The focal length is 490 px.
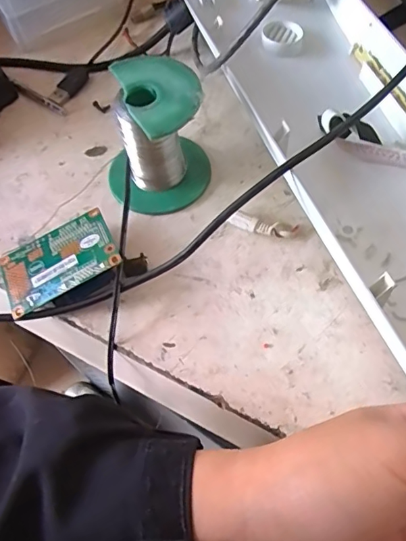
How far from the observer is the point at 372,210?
0.288 meters

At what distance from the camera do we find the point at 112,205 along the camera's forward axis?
33.9 centimetres

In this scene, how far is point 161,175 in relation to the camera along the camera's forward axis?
1.076 feet

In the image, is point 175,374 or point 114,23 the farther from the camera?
point 114,23

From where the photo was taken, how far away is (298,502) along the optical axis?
0.564ft

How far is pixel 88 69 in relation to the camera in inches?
15.85

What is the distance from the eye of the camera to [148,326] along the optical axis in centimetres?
29.0

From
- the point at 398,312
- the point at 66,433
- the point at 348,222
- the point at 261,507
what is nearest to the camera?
the point at 261,507

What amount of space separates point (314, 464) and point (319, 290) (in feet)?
0.441

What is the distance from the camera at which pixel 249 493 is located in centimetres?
18.2

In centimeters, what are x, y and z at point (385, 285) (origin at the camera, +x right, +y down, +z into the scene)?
(9.0, 0.8, 23.4)

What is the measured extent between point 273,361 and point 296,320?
1.13 inches

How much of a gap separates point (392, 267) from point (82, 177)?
0.712ft

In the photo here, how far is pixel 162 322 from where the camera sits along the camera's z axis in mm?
291

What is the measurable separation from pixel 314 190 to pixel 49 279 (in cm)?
16.5

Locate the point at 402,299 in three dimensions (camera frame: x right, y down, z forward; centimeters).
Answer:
(10.8, 1.6, 25.6)

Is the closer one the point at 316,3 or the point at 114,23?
the point at 316,3

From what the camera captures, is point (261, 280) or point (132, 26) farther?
point (132, 26)

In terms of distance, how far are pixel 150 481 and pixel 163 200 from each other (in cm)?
19.2

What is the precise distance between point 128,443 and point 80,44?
0.350 metres

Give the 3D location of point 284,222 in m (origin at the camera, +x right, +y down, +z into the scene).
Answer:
(0.052, -0.030, 0.311)

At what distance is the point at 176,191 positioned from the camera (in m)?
0.335

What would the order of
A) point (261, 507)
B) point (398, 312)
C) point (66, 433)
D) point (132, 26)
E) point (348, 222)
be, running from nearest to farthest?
point (261, 507)
point (66, 433)
point (398, 312)
point (348, 222)
point (132, 26)
